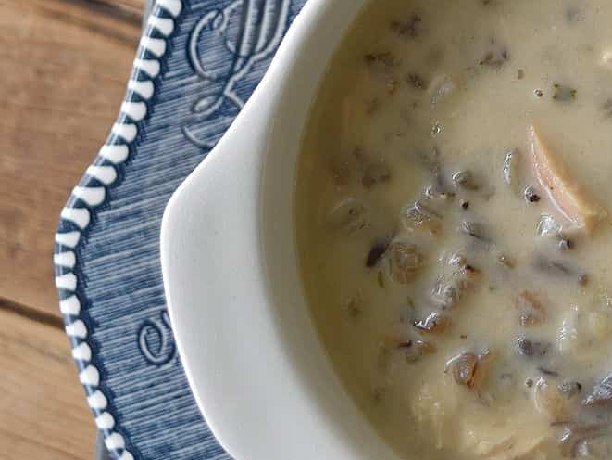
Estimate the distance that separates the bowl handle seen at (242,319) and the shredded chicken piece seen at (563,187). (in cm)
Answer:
6.4
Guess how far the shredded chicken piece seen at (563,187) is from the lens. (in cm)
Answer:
38.7
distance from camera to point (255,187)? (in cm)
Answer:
38.2
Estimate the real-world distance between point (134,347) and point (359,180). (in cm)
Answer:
6.2
